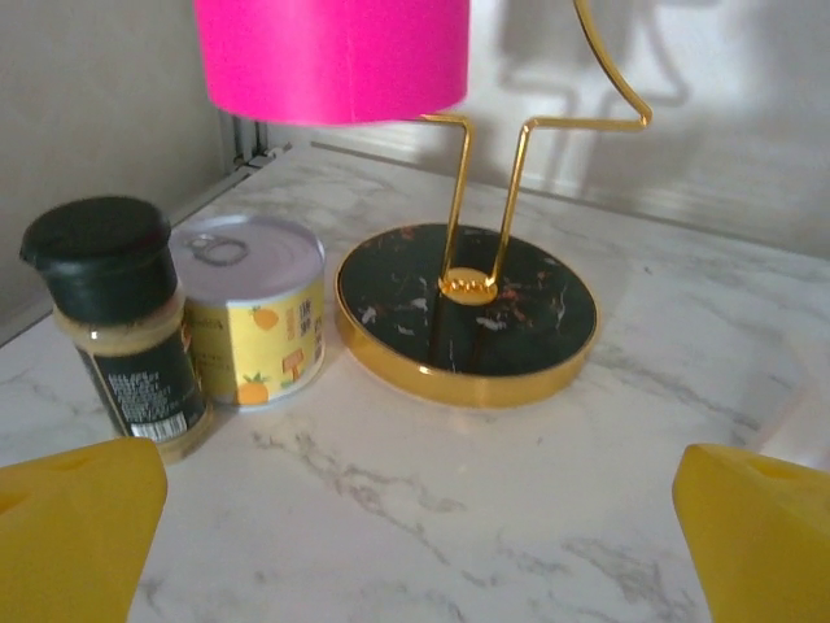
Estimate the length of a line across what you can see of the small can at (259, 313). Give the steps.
Real span ~ 9.4 cm
Edges: (241, 215), (276, 399)
Span in the image = sqrt((276 - 241)**2 + (399 - 215)**2) = 187 px
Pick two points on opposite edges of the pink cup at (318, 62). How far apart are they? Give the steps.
Real span ~ 7.7 cm
Edges: (204, 62), (467, 62)
Span in the image = 467 - 204 = 263 px
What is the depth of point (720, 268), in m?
0.39
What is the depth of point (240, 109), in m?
0.14
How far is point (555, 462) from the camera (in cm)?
23.3
